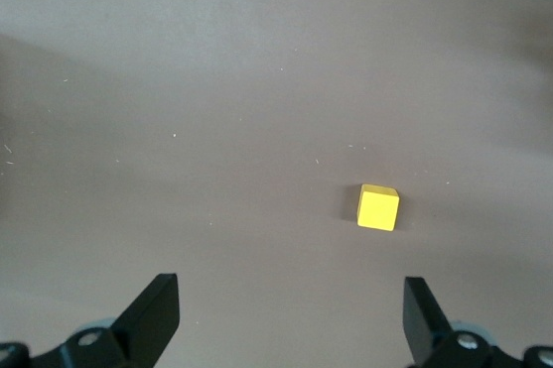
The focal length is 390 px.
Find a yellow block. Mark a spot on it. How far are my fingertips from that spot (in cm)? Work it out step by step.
Where the fingertips would meet: pixel (294, 286), depth ≈ 16.4 cm
Yellow block: pixel (378, 207), depth ≈ 52.1 cm
Ahead = object depth - fingertip depth = 52.1 - 16.4 = 35.7 cm
Right of the fingertips ≈ 9.0 cm
Down from the fingertips ≈ 2.4 cm
Straight-line distance = √(ahead² + right² + down²) = √(35.7² + 9.0² + 2.4²) = 36.9 cm
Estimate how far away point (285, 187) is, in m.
0.577
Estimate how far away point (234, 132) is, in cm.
57.1
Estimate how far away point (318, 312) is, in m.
0.600
